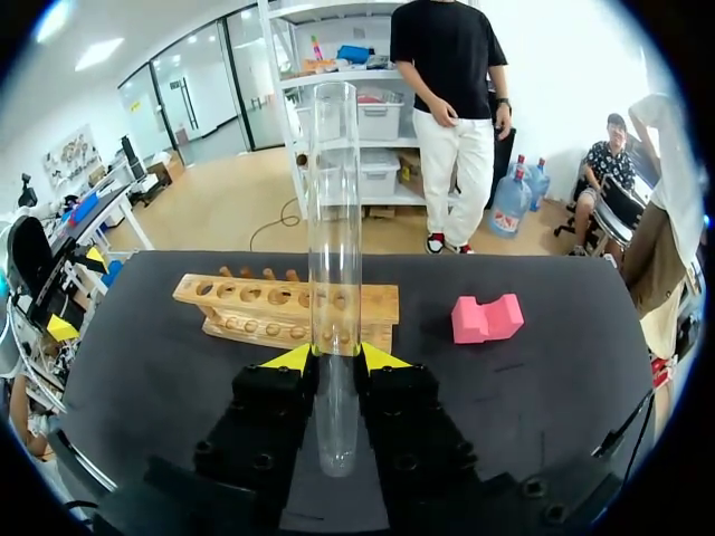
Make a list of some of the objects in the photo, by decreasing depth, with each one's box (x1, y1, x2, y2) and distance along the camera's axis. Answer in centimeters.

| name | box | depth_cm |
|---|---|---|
| cardboard box | [146, 151, 184, 183] | 280.9 |
| cardboard box | [397, 149, 457, 198] | 147.2 |
| clear plastic storage bin | [360, 149, 400, 200] | 135.3 |
| blue water bottle | [524, 157, 550, 211] | 129.1 |
| blue water bottle | [489, 165, 532, 238] | 116.1 |
| clear plastic storage bin | [358, 103, 403, 141] | 110.2 |
| pink block | [451, 296, 488, 344] | 21.7 |
| pink block | [482, 294, 524, 339] | 21.7 |
| wooden test tube rack | [173, 274, 399, 353] | 19.7 |
| clear plastic storage bin | [296, 103, 340, 142] | 9.2 |

